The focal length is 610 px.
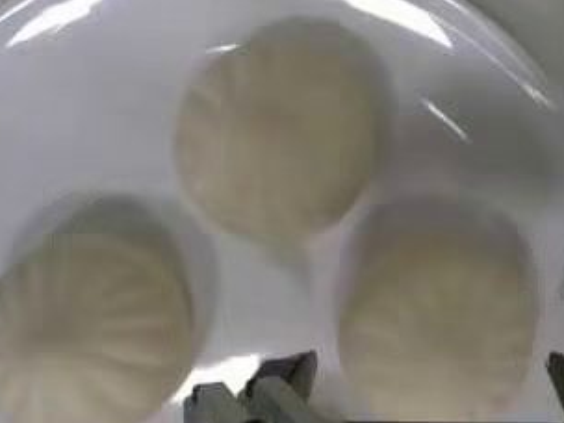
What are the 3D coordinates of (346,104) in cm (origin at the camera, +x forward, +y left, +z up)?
(24.8, -2.7, 4.3)

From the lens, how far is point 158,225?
27.2 centimetres

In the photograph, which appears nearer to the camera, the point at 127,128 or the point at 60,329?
the point at 60,329

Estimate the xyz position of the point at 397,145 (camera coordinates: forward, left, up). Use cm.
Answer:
(25.9, -5.0, 2.8)

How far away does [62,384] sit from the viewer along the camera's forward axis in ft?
0.766

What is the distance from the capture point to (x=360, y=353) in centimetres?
24.9

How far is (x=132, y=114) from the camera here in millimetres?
271

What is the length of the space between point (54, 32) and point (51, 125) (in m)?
0.037

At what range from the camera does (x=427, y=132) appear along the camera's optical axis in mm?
256

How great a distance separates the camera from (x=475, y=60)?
0.803 feet

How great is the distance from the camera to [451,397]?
24.5cm

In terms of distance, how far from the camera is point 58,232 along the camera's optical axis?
0.276 metres

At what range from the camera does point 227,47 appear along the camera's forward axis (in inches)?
10.32

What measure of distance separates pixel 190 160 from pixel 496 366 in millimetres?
151

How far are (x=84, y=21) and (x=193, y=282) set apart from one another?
113 mm

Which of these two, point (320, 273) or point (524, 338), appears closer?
point (524, 338)

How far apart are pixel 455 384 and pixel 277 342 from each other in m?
0.078

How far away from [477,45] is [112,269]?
17.1cm

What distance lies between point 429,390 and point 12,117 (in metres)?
0.202

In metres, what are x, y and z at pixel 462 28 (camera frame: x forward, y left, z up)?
(0.242, -0.074, 0.075)
